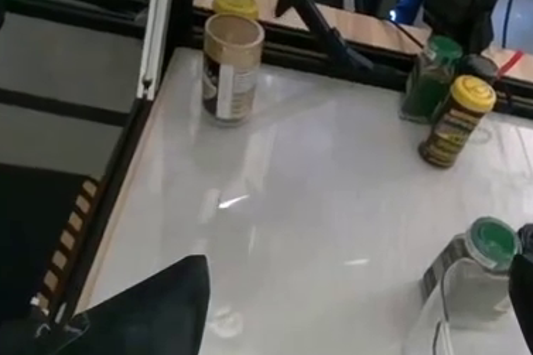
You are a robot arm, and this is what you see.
A mislabeled point sits on the yellow-lidded jar at (468, 102) although it was supposed to mark the tan-lidded jar at (233, 33). Is the mistake an offset to the right or left?

Right

Sweeping the gripper from the image's left edge toward its right edge, which object does it meet first, the yellow-lidded jar at (468, 102) or the tan-lidded jar at (233, 33)?

The tan-lidded jar

